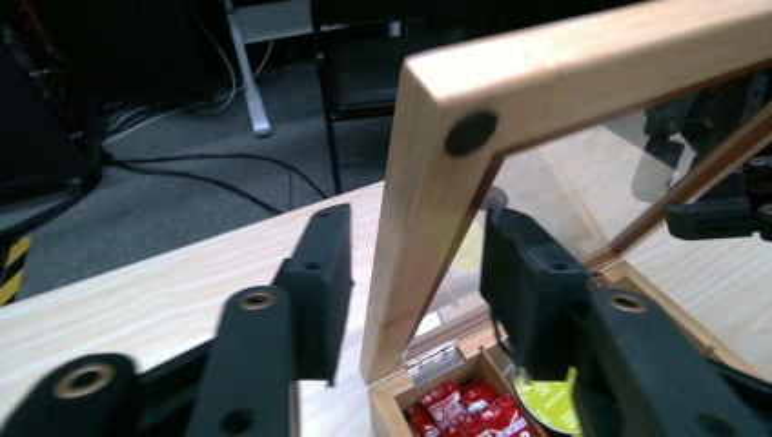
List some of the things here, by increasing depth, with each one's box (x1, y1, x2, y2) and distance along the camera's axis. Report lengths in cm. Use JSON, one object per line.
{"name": "red candy", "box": [461, 381, 497, 415], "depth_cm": 25.7}
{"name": "red candy", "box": [421, 381, 468, 430], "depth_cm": 26.0}

